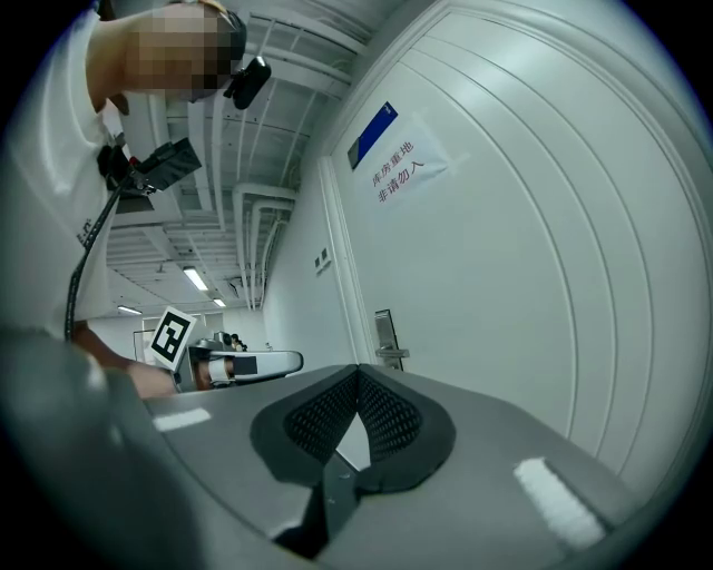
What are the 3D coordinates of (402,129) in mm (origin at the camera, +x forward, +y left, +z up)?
(395, -135, 462)

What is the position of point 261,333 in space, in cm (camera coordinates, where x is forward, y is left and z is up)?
(335.7, 215.1, -113.9)

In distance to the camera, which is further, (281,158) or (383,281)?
(281,158)

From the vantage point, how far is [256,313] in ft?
11.404

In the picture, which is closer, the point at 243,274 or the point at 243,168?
the point at 243,168

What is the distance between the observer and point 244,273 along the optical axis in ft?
7.195

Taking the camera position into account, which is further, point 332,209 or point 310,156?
point 310,156

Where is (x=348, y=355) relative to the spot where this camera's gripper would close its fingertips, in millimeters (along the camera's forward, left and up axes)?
(620, 37, -281)

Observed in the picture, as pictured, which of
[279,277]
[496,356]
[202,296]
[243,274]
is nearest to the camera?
[496,356]

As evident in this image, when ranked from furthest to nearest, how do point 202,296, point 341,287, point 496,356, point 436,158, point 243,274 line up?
point 202,296 → point 243,274 → point 341,287 → point 436,158 → point 496,356

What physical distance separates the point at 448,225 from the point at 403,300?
0.231m

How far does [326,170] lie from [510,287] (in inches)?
35.33

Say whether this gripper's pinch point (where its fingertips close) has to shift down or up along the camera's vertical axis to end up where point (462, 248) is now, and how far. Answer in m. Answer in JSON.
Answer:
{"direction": "up", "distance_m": 0.124}

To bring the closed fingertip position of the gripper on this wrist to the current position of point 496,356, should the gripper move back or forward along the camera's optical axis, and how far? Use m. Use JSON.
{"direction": "forward", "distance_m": 0.155}

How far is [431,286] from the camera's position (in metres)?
0.393

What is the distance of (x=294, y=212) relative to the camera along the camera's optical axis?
50.00 inches

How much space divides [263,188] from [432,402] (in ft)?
4.808

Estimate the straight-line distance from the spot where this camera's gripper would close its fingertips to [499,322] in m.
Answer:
0.318

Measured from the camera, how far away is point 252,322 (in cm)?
337.3

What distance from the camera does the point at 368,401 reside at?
9.0cm

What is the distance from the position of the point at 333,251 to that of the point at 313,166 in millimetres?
677

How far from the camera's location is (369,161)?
1.752 ft

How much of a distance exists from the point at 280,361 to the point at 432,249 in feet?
1.250

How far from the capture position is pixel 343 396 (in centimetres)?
8.8

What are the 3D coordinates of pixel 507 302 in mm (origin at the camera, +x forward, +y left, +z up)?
(247, -274, -37)

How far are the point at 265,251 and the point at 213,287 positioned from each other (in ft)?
5.883

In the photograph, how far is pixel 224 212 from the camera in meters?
1.258
